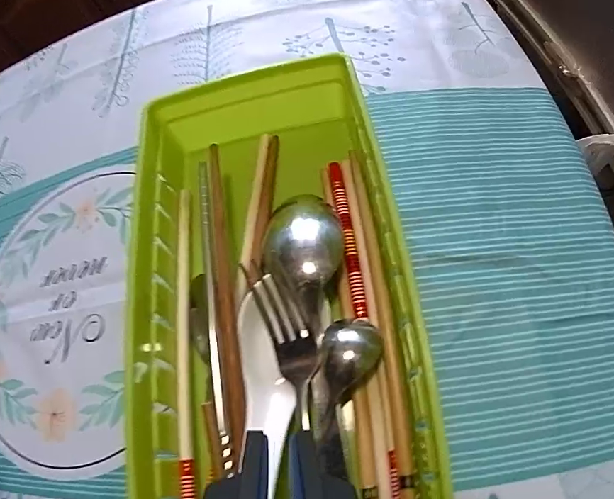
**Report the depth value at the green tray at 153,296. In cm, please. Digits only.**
18.8

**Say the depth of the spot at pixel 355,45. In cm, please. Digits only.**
29.8

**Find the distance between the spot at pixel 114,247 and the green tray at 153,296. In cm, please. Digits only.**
8.0

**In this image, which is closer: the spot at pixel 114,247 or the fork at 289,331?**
fork at 289,331

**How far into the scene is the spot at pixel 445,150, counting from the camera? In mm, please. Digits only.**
240

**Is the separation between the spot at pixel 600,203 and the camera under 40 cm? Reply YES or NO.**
YES

